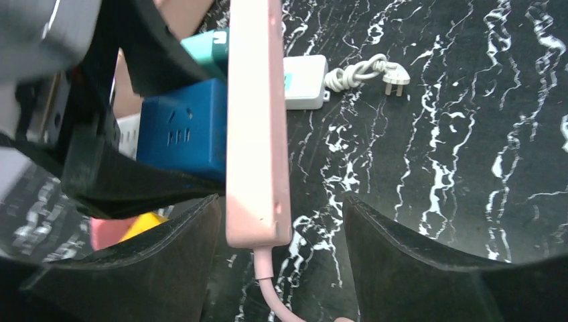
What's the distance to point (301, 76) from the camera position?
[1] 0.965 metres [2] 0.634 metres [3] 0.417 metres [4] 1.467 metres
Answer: 3
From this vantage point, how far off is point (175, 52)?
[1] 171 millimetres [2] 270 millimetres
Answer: 1
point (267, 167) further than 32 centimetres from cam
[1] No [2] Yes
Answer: 1
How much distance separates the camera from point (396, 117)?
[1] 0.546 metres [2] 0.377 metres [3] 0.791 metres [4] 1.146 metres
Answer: 2
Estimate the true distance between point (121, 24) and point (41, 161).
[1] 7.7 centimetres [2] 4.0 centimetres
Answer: 1
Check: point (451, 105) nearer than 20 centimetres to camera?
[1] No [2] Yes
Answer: 1
